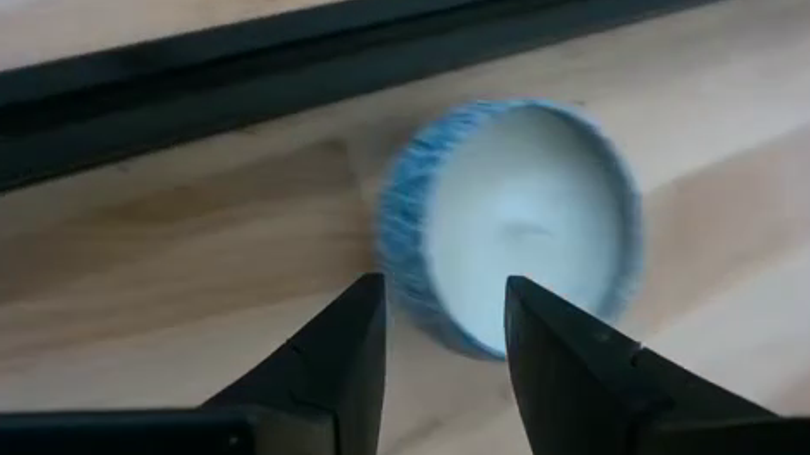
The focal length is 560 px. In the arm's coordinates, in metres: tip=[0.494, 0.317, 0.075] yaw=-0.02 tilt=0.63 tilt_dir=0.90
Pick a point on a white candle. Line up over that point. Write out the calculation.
White candle: at (514, 238)
Where the gripper would land: (443, 299)
Offset right in the image ≈ 0.021 m
Offset up in the image ≈ 0.012 m
Image right, in the arm's axes = (cos(yaw), sin(yaw)) = (cos(-0.02), sin(-0.02)) = (1.000, -0.020)
Image up, in the arm's axes = (-sin(yaw), cos(yaw)) = (0.020, 1.000)
Move = offset right * image right + offset up * image up = 0.021 * (1.000, -0.020) + 0.012 * (0.020, 1.000) = (0.021, 0.012) m
Target = tip + move = (0.494, 0.317) + (0.021, 0.012) = (0.515, 0.329) m
Distance to move = sqrt(0.021^2 + 0.012^2) = 0.024 m
Lined up before moving (within 0.02 m)? 0.024 >= 0.02, so no
